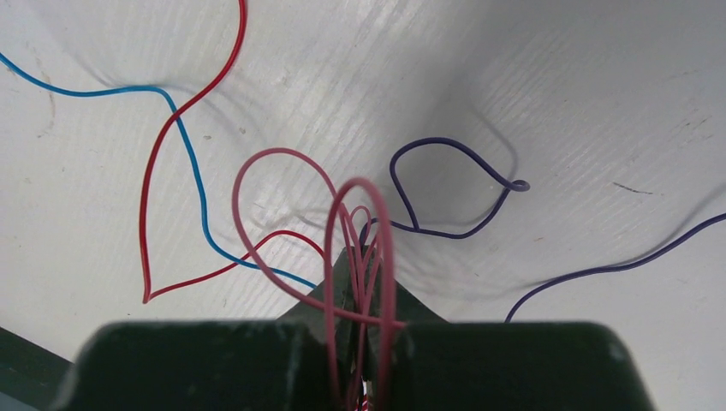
Query: The spot at pixel (384, 93) and the spot at pixel (519, 121): distance (mm)? No need to be exact. Return JSON.
Result: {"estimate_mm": 47}
Query: Which one's further back, the spot at pixel (83, 271) or the spot at pixel (519, 121)? Return JSON.
Result: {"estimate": "spot at pixel (83, 271)"}
Query: Is the spot at pixel (656, 282) in front of the spot at pixel (598, 121), as seen from the camera? Return JSON.
Result: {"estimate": false}
